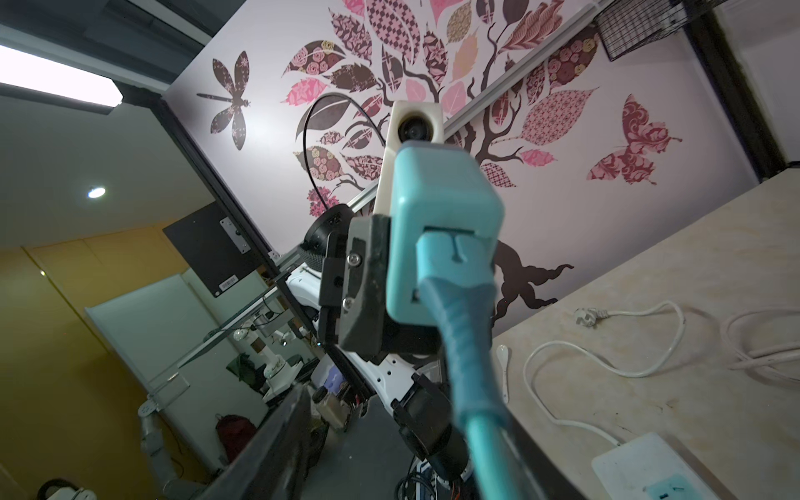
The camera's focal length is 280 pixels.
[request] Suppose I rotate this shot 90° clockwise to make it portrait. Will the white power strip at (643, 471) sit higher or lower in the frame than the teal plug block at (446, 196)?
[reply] Lower
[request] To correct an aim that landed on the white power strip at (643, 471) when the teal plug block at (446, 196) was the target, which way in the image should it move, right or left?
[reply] Left
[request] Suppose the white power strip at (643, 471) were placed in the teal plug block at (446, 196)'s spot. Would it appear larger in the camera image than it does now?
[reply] Yes
